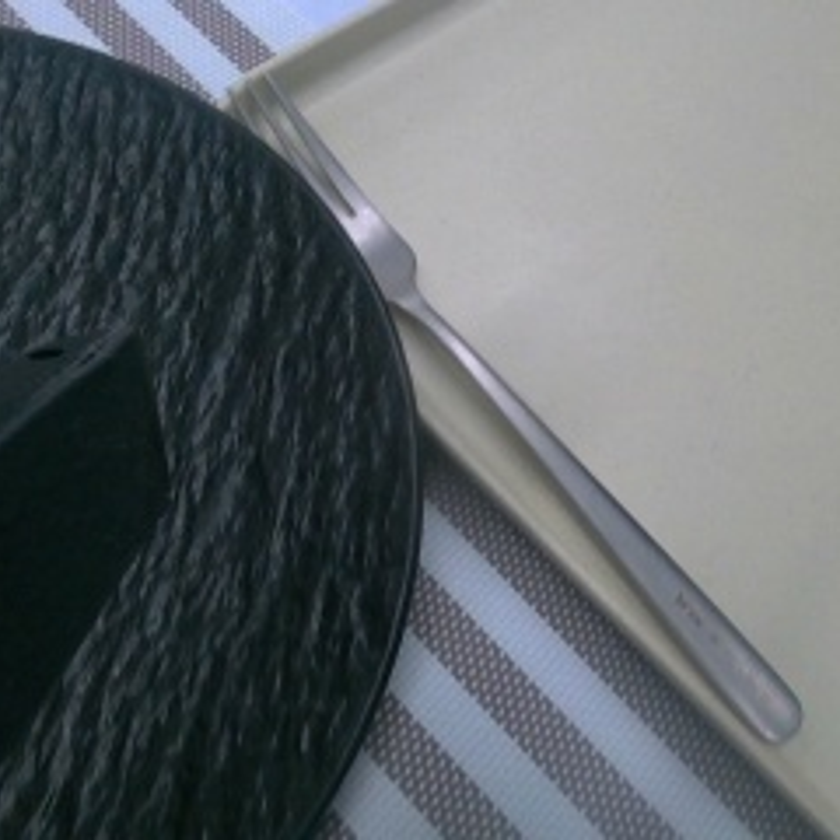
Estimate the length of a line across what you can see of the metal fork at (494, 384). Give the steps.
Physical size: about 19.7 cm
Edge pixels: (245, 90), (791, 734)
Size in pixels = sqrt((791 - 245)^2 + (734 - 90)^2) = 844 px
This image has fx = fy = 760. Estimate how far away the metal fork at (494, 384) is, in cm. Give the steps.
Distance from the camera = focal length * physical size / size in pixels = 760 * 19.7 / 844 = 17.7 cm
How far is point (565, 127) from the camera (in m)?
0.214
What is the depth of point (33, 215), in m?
0.165
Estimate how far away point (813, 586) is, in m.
0.178
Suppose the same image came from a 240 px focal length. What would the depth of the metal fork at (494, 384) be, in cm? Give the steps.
Distance from the camera = focal length * physical size / size in pixels = 240 * 19.7 / 844 = 5.6 cm
